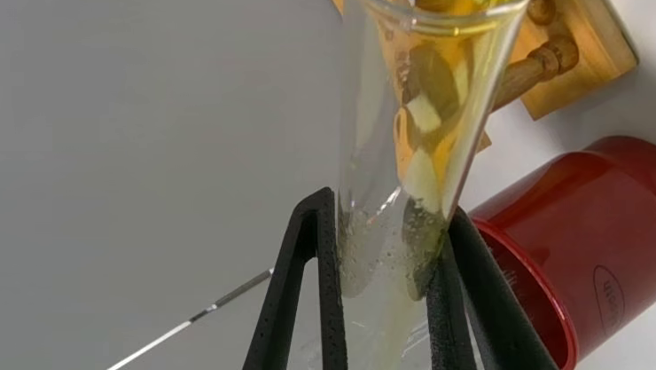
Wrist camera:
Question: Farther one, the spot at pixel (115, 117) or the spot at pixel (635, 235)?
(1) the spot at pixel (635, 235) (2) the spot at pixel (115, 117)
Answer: 2

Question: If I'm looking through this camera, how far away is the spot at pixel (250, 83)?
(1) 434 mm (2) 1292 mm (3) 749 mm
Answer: 1

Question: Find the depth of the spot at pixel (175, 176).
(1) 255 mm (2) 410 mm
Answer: 2

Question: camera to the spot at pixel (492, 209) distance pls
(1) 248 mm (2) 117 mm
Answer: 1

